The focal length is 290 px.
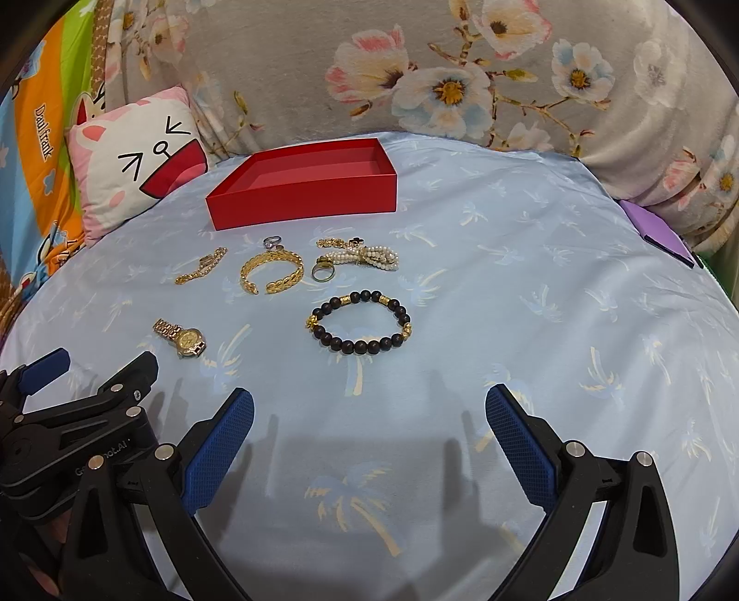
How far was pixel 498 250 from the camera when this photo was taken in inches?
10.56

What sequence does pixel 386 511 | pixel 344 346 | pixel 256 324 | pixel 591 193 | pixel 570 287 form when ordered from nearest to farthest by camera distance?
pixel 386 511
pixel 344 346
pixel 256 324
pixel 570 287
pixel 591 193

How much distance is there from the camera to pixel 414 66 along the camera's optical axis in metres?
0.420

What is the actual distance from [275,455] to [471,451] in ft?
0.332

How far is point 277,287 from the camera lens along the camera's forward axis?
226mm

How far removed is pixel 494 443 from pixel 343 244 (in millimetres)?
222

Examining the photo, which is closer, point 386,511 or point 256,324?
point 386,511

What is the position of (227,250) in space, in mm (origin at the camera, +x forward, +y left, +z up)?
(285, 160, 67)

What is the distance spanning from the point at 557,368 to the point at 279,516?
0.187 metres

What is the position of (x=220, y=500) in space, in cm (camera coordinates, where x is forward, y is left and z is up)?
(10.7, 7.7, -9.6)

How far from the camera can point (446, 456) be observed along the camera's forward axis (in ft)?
0.417

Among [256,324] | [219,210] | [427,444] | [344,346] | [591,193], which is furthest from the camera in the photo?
[591,193]

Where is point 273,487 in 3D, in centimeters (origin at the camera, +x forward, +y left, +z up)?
(11.6, 4.8, -8.7)

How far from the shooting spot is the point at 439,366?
0.170 metres

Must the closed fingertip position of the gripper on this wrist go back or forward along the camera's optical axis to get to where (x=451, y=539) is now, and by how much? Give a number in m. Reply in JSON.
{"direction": "back", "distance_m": 0.034}

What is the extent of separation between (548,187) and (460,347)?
43.1cm

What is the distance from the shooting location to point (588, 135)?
0.428 metres

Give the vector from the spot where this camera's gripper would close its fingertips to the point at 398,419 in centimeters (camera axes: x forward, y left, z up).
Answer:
(1.6, -1.3, -2.1)

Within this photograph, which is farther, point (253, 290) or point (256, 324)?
point (253, 290)

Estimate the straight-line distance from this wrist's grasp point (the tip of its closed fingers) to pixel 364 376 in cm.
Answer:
3.8

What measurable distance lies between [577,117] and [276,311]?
2.356 ft

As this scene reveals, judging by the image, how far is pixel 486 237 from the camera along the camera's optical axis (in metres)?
0.291

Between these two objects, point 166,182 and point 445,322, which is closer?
point 445,322

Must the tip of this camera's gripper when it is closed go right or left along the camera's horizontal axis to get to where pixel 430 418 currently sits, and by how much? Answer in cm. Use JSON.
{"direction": "right", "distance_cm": 3.1}

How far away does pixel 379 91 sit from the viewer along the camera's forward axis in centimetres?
47.9

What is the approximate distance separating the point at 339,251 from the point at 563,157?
60.7 centimetres

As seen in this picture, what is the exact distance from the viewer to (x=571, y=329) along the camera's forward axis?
18.5 cm
